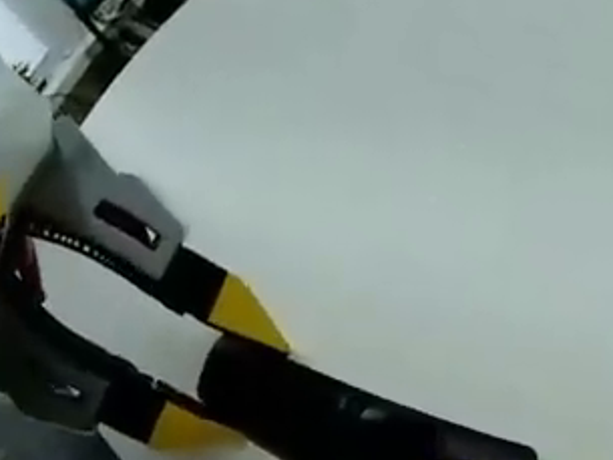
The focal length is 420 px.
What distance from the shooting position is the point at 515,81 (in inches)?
7.92

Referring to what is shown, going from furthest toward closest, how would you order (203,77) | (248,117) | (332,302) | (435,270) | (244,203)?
1. (203,77)
2. (248,117)
3. (244,203)
4. (332,302)
5. (435,270)

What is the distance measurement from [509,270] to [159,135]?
1.245 feet

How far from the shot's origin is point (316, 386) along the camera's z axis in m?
0.16

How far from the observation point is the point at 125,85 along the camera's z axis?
0.67m

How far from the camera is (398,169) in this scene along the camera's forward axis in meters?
0.21

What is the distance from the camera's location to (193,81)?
45.5cm

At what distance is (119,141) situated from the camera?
50.4 cm

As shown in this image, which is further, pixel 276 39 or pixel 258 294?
pixel 276 39

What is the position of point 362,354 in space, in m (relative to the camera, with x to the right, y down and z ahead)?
(0.022, 0.052, 0.171)

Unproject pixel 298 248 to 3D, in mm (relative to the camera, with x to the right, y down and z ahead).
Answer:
(-4, 9, 223)

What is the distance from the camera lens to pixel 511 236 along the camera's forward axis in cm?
15.9

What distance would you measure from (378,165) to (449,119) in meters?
0.04

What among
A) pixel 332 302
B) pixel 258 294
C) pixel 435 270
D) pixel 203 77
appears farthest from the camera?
pixel 203 77

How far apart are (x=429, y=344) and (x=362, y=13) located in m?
0.29

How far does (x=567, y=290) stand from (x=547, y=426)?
0.172 ft

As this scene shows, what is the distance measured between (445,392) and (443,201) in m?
0.09

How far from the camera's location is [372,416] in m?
0.14

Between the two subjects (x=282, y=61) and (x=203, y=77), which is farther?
(x=203, y=77)

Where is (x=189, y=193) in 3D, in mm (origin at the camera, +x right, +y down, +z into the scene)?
(-91, -28, 319)

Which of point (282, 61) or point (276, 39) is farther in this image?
point (276, 39)

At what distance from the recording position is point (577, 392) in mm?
115

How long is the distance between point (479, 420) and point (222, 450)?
0.13m
